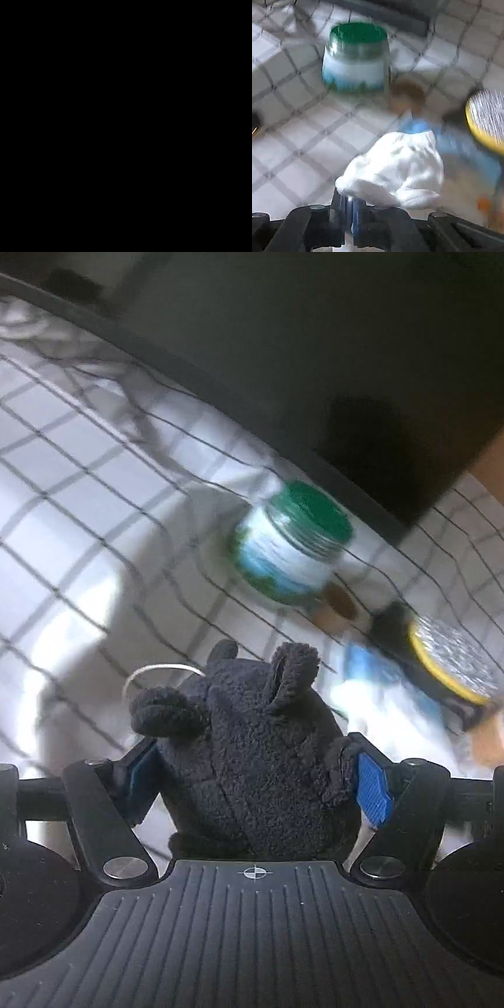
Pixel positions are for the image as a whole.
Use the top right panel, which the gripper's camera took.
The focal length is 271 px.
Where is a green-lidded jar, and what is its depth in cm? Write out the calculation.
Position in the image: (356, 60)
Endpoints: (323, 56), (390, 58)
Apparent size = sqrt((390 - 323)^2 + (58 - 56)^2) = 67 px
True size ≈ 7.5 cm
Distance from the camera = focal length * true size / apparent size = 271 * 7.5 / 67 = 30.3 cm
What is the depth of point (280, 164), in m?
0.26
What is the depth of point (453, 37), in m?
0.34
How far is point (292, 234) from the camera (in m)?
0.07
